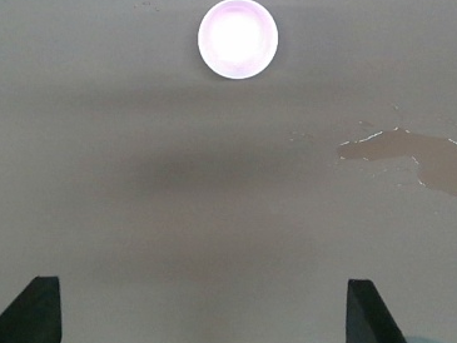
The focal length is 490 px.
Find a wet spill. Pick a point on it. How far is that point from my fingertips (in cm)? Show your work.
Where the fingertips would meet: pixel (206, 290), depth ≈ 16.4 cm
Wet spill: pixel (451, 167), depth ≈ 59.5 cm
Forward = object depth - fingertip depth = 59.5 - 16.4 = 43.1 cm
Right of the fingertips ≈ 27.4 cm
Down from the fingertips ≈ 1.2 cm
Straight-line distance = √(forward² + right² + down²) = √(43.1² + 27.4² + 1.2²) = 51.1 cm
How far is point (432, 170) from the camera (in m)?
0.595
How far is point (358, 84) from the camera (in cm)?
56.3
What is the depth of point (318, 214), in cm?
60.1
